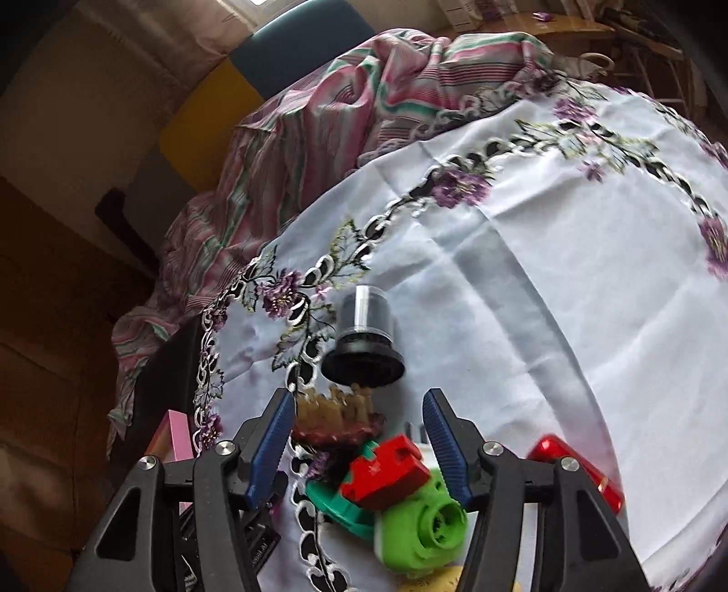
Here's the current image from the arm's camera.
Has the spot at pixel (508, 110) got more than 15 cm of space between it and the camera?
Answer:
Yes.
Where along the depth axis is the red block seen at (387, 469), counting from the camera? Tell me briefly.
Answer:
The depth is 12.2 cm.
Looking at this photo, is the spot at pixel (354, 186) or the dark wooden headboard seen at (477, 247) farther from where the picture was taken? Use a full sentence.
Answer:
I don't see the dark wooden headboard anywhere in the frame.
How far into the scene is the spot at pixel (389, 436), counting from the camera? Tell me briefly.
Answer:
Somewhere near 18.6 cm.
